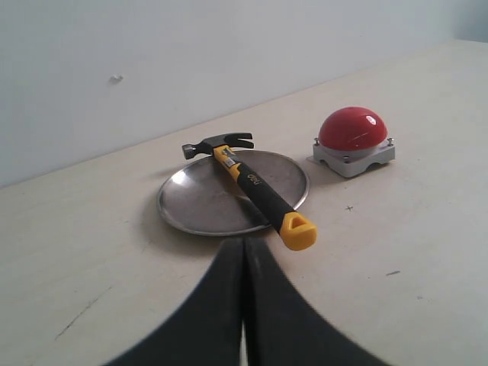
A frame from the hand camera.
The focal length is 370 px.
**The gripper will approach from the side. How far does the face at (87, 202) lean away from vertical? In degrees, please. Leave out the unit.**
90

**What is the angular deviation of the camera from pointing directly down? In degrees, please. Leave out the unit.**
58

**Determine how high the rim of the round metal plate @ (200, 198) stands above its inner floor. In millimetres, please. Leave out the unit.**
14

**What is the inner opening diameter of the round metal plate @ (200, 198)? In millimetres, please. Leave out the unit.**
185

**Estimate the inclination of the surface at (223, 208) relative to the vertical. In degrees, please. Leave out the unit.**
88

